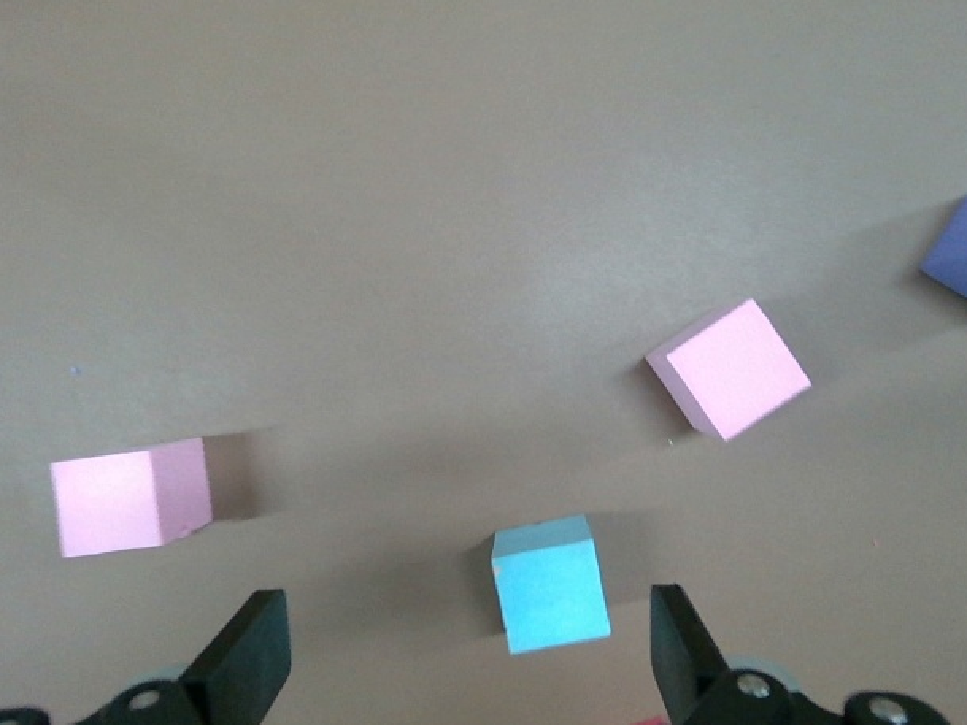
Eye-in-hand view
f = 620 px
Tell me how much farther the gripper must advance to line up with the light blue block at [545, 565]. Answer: 19.0 centimeters or so.
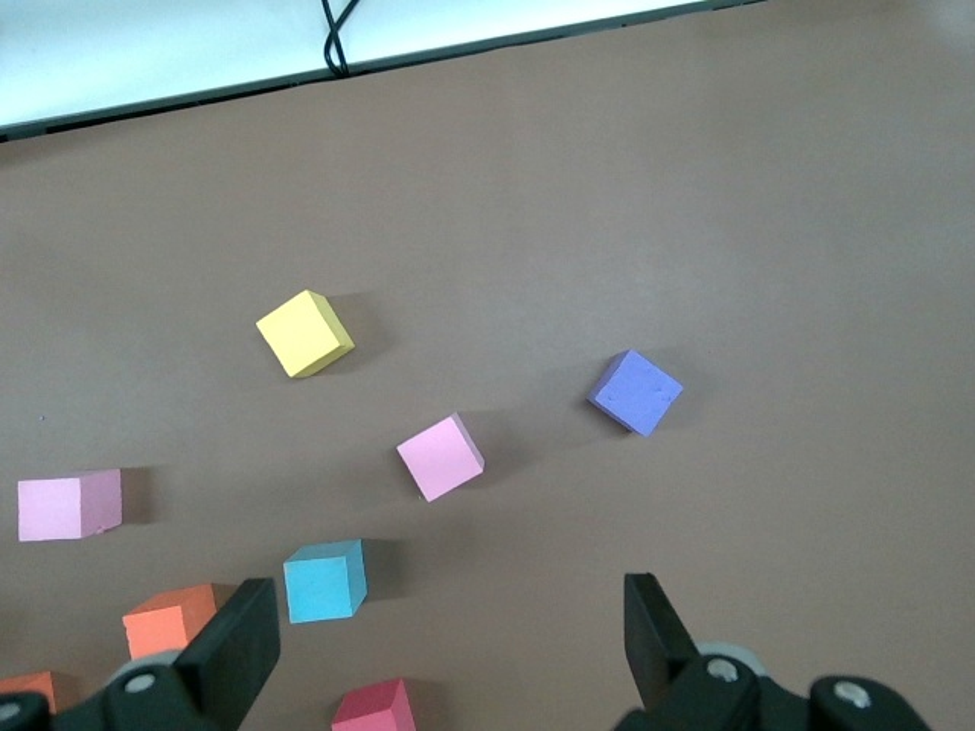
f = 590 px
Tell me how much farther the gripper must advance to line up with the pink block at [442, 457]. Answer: 37.9 centimeters or so.
